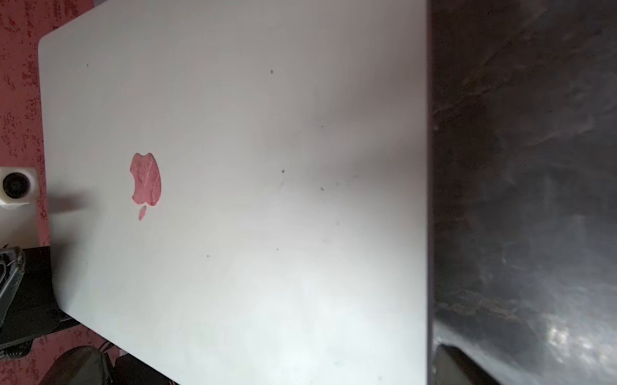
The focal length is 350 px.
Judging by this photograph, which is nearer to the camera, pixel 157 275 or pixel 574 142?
pixel 574 142

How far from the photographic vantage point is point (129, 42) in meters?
0.198

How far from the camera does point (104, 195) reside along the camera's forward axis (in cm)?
22.8

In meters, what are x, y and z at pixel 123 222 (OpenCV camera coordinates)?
(-0.121, 0.018, 0.217)

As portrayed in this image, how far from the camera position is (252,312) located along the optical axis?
0.524ft

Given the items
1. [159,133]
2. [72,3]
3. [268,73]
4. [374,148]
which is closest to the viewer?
[374,148]

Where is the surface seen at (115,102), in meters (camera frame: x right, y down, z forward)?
(-0.126, -0.055, 0.211)

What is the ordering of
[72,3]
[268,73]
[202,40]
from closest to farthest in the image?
[268,73] → [202,40] → [72,3]

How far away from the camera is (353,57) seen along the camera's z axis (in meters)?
0.121

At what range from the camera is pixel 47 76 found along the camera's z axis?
26.7 cm

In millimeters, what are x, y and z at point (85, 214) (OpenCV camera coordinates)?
(-167, 16, 244)

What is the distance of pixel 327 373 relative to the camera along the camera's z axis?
0.459 feet

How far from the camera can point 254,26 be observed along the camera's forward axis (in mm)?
144

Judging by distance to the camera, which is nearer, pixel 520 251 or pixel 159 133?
pixel 520 251

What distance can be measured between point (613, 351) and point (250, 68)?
16.7 cm

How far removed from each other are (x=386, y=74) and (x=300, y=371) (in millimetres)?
111

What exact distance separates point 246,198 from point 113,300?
0.478 feet

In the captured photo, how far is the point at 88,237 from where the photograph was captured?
0.244 meters

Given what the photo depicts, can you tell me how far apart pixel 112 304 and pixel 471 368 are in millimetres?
224

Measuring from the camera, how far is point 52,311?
0.911ft

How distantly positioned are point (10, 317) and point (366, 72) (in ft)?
1.022

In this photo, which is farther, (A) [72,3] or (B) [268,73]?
(A) [72,3]

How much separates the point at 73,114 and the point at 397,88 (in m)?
0.247
